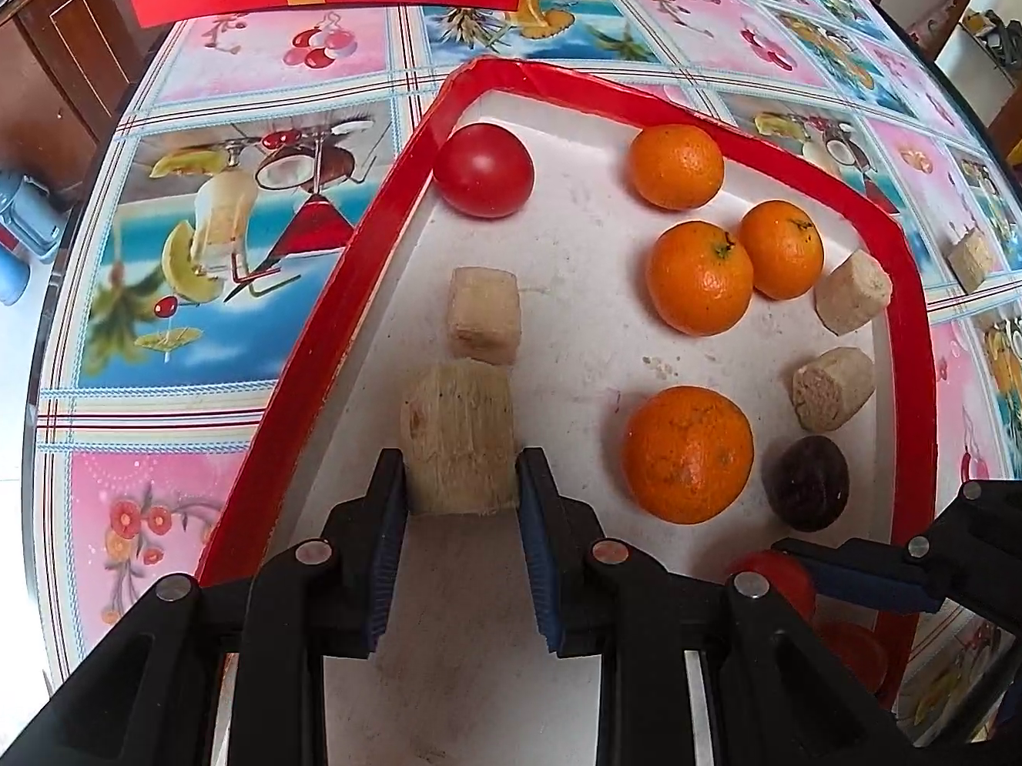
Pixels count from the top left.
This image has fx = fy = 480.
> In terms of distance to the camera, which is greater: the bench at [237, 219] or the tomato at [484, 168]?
The bench is the more distant one.
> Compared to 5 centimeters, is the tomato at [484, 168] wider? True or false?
false
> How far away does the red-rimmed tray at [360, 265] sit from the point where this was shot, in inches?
It's 5.0 inches away.
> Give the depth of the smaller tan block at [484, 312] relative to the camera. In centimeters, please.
About 12.1 centimeters.
